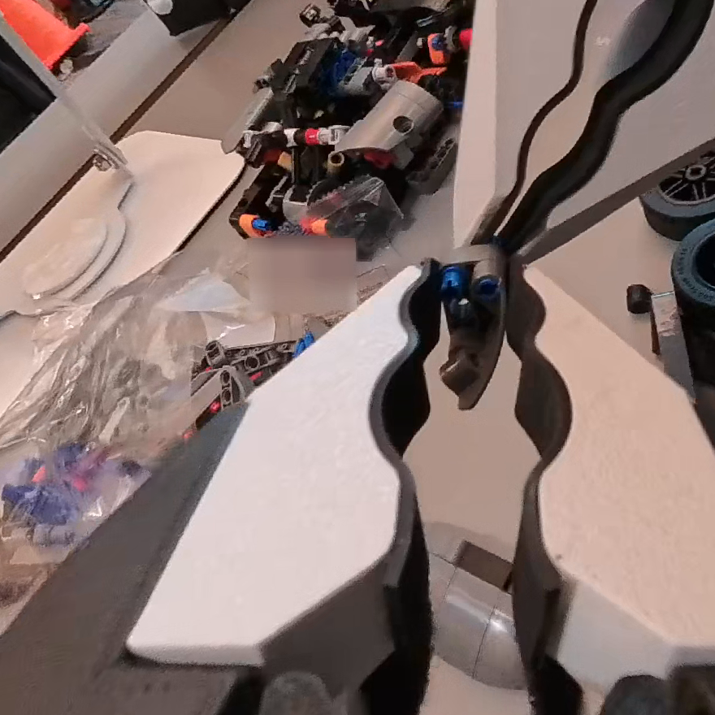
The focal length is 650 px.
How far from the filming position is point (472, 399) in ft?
0.476

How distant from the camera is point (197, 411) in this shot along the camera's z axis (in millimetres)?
294

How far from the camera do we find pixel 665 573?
0.065 metres

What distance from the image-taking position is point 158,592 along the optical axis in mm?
74

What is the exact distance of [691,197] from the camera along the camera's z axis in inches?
8.58

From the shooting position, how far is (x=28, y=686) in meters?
0.067

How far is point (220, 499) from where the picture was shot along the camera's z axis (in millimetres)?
83

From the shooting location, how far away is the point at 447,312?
0.139 m
